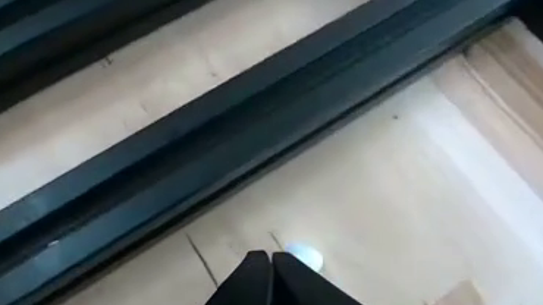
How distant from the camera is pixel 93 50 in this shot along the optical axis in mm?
127

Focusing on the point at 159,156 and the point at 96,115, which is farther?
the point at 96,115

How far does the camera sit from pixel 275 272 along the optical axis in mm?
91

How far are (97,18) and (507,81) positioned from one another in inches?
4.39

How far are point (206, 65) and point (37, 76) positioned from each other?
0.045 metres

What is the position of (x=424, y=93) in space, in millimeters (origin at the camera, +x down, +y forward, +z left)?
(-16, 136, -42)

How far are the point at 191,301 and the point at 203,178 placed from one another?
0.098 feet

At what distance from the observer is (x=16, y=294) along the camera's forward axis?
0.286ft

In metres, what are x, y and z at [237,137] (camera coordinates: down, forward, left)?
(-0.003, 0.108, 0.008)

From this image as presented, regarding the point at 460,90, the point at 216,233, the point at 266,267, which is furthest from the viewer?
the point at 460,90

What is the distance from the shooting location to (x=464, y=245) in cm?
12.1

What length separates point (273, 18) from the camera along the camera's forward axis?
14.3 centimetres

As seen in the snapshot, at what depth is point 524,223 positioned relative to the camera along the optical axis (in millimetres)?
125

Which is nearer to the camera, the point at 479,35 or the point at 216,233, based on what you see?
the point at 216,233

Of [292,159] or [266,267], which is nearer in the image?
[266,267]

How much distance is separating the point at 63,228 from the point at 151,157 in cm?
2.4

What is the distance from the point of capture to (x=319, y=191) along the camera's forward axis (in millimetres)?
122

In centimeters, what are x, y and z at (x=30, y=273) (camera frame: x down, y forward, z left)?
(2.4, 8.9, 4.8)

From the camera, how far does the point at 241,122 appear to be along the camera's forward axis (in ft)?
0.367

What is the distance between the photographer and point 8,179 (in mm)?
114

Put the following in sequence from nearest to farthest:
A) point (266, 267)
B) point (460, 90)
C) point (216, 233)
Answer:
1. point (266, 267)
2. point (216, 233)
3. point (460, 90)

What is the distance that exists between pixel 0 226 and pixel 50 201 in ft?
0.036

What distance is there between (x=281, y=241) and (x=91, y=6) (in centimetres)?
7.4
